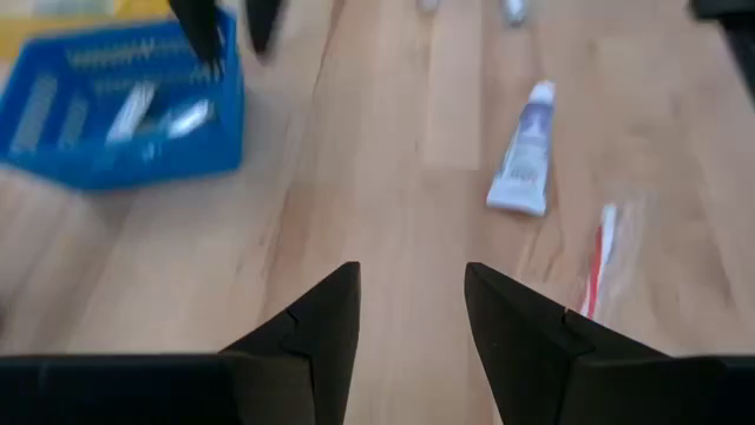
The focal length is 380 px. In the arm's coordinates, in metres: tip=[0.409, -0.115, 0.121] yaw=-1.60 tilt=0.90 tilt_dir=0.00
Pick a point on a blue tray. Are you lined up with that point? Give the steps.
Blue tray: at (119, 112)
Spot straight below the gripper: (406, 364)
Error right in the image ~ -0.229 m
Error up in the image ~ 0.192 m
Image right, in the arm's axes = (cos(yaw), sin(yaw)) = (cos(-1.60), sin(-1.60)) = (-0.029, -1.000)
Image up, in the arm's axes = (-sin(yaw), cos(yaw)) = (1.000, -0.029)
Move = error right * image right + error up * image up = -0.229 * (-0.029, -1.000) + 0.192 * (1.000, -0.029) = (0.199, 0.223) m
Target = tip + move = (0.409, -0.115) + (0.199, 0.223) = (0.608, 0.108) m
Distance to move = sqrt(0.199**2 + 0.223**2) = 0.299 m
Lined up (within 0.02 m)? 0.299 >= 0.02, so no
